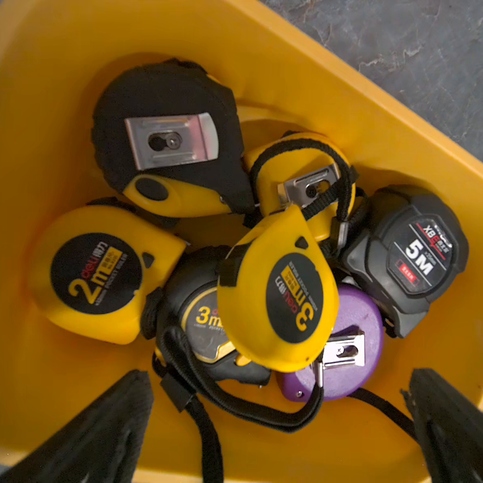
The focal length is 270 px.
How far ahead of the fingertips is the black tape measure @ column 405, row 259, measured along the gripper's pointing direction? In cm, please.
6.7 cm
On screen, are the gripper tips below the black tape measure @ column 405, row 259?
yes
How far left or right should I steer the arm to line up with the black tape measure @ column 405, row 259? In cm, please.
right: 7.4 cm
